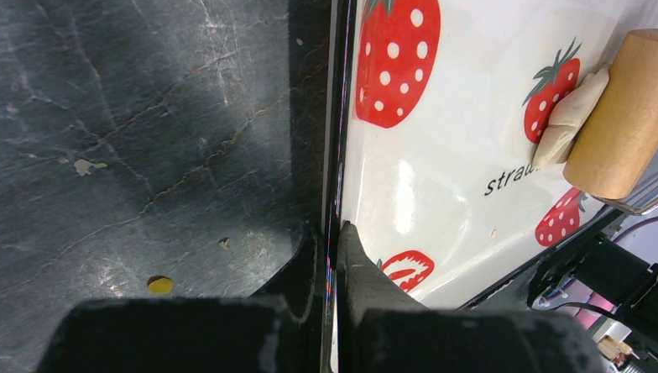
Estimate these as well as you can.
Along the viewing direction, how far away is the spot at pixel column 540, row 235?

The depth is 32.5 centimeters.

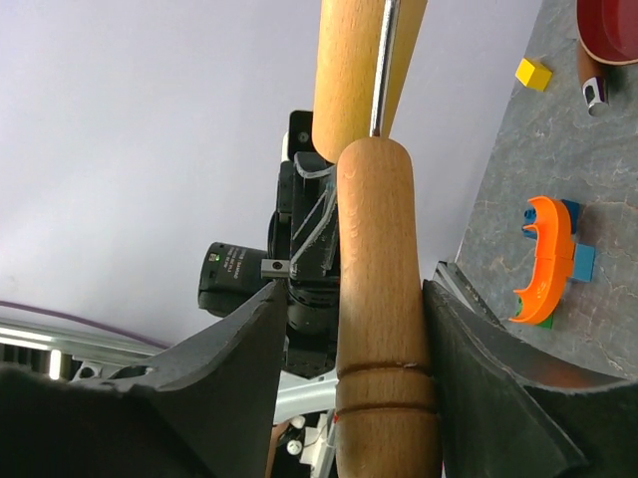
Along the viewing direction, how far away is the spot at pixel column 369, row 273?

The depth is 13.0 centimeters.

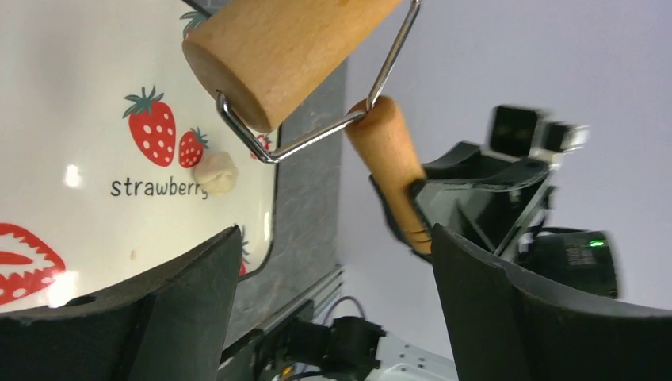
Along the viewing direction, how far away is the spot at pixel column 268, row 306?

The depth is 50.1 centimeters.

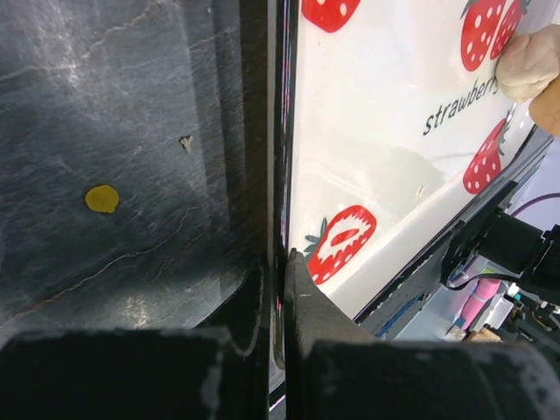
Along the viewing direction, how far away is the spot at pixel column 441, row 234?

The depth is 35.7 centimeters.

